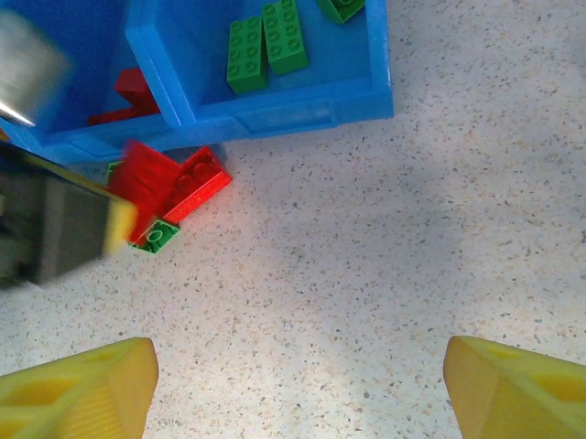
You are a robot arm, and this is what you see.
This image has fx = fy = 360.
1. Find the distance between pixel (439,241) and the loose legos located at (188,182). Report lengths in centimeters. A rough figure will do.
approximately 20 cm
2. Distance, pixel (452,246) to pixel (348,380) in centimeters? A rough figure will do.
approximately 11 cm
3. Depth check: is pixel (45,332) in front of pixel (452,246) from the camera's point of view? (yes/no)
no
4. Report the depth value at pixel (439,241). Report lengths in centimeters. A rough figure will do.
approximately 25 cm
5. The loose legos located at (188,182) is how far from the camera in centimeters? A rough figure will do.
approximately 29 cm
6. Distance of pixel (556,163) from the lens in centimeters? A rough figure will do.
approximately 24 cm
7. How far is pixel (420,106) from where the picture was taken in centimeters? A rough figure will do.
approximately 28 cm
